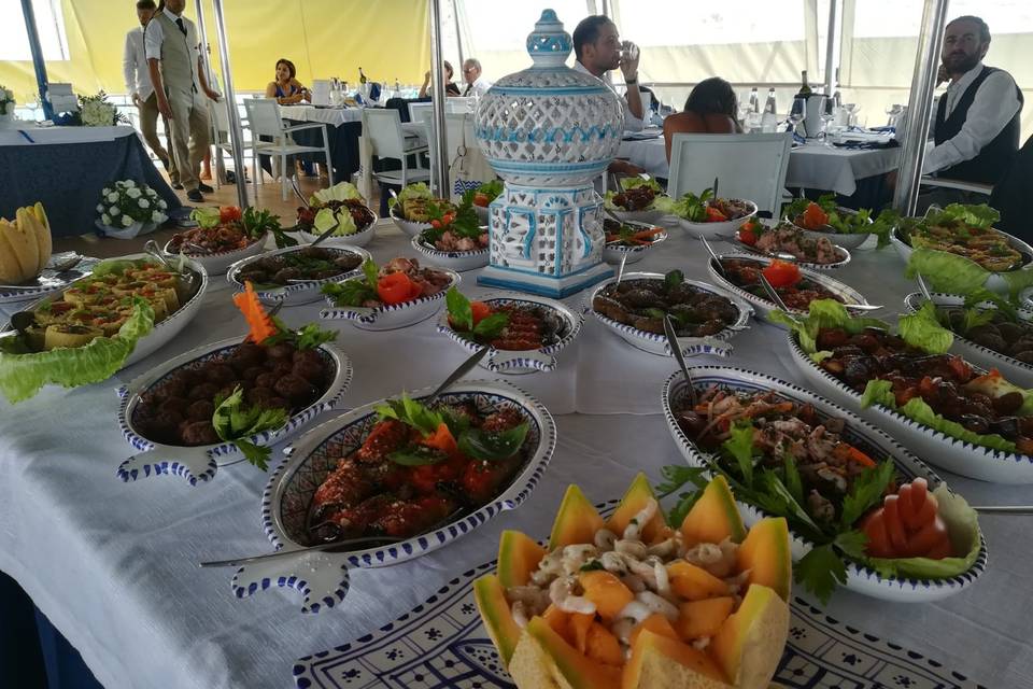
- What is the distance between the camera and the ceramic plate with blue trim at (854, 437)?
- About 32.4 inches.
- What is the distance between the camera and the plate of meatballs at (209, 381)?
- About 36.6 inches.
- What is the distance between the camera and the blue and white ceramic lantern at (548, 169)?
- About 51.4 inches.
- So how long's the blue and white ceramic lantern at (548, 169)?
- About 18.4 inches.
